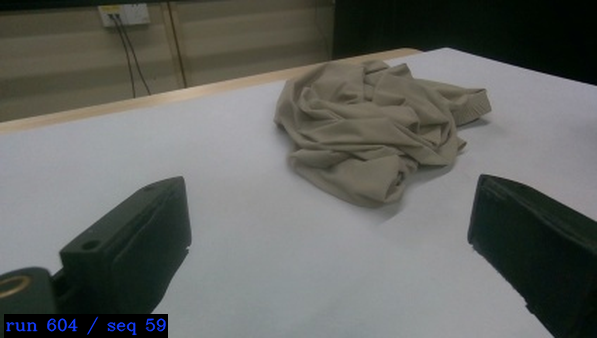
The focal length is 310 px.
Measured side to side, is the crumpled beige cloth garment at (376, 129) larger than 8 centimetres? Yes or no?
yes
